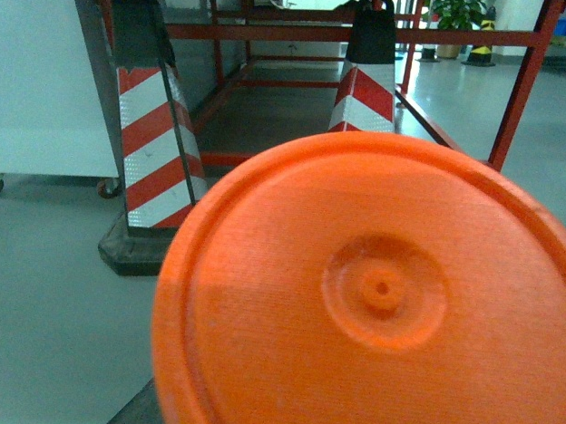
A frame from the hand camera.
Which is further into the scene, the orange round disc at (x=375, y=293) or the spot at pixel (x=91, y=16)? the spot at pixel (x=91, y=16)
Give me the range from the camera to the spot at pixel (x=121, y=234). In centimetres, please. 102.3 centimetres
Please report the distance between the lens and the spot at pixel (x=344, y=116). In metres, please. 0.914 metres
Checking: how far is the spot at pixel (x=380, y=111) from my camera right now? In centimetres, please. 90.9 centimetres
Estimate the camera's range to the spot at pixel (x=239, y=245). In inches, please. 3.2 inches
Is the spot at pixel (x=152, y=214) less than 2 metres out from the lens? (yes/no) yes
